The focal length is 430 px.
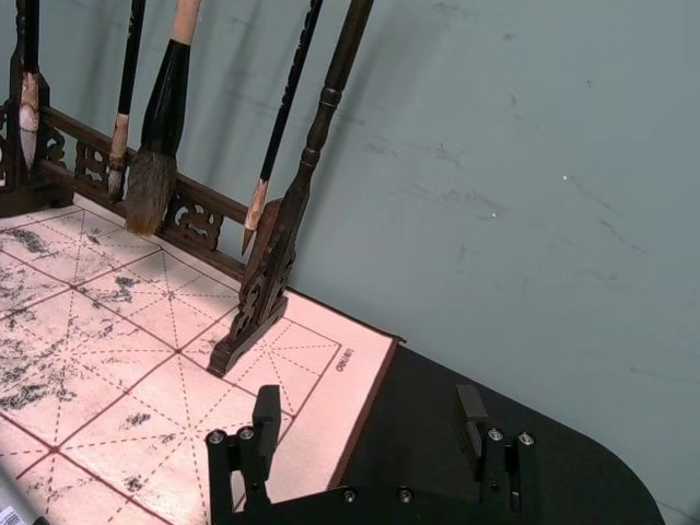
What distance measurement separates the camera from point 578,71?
32.8cm

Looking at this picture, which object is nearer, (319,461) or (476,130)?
(319,461)

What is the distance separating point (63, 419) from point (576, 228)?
0.394 m

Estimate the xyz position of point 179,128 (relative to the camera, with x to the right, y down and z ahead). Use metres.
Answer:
(-0.116, -0.093, 0.298)

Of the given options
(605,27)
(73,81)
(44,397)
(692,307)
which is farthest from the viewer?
(73,81)

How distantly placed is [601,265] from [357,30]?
10.95 inches

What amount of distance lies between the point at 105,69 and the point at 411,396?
437mm

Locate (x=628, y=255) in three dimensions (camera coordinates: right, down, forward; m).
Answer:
(0.235, -0.006, 0.358)

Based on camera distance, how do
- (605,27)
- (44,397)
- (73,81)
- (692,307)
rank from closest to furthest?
1. (44,397)
2. (605,27)
3. (692,307)
4. (73,81)

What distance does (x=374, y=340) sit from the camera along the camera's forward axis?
41.1cm

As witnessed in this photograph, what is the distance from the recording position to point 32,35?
0.312 metres

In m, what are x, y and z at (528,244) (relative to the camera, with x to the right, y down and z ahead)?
(0.159, -0.016, 0.377)

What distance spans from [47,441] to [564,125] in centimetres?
41.0

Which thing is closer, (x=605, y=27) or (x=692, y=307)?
(x=605, y=27)

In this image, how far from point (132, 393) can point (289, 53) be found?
0.303 m

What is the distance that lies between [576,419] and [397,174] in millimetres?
294

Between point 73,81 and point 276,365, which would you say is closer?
point 276,365

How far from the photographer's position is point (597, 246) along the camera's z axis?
0.362 m

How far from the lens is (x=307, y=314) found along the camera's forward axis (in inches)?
16.26

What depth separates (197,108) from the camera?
42.1 centimetres

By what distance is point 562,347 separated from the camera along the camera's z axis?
1.301ft

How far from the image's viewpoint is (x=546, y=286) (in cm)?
38.4

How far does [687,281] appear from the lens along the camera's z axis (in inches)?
13.86
